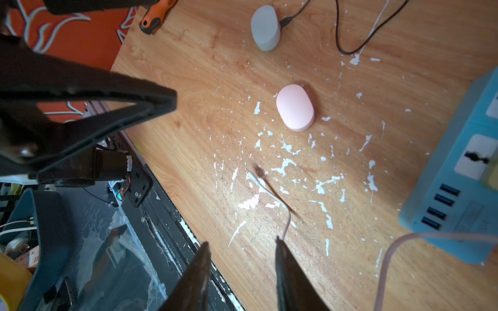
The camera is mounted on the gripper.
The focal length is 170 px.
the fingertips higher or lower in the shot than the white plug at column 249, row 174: lower
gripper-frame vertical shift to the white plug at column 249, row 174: down: 6 centimetres
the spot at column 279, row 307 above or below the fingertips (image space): below
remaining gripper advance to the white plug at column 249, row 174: 17 centimetres
